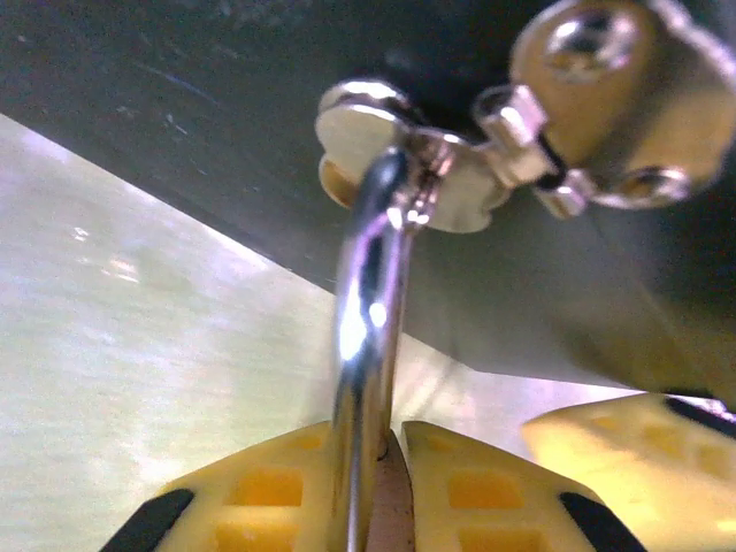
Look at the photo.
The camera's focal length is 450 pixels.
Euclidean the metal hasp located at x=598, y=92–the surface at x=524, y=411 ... 0.168 m
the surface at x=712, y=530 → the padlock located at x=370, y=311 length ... 0.108 m
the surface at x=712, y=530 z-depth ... 0.104 m
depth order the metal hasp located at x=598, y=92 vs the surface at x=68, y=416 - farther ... the surface at x=68, y=416
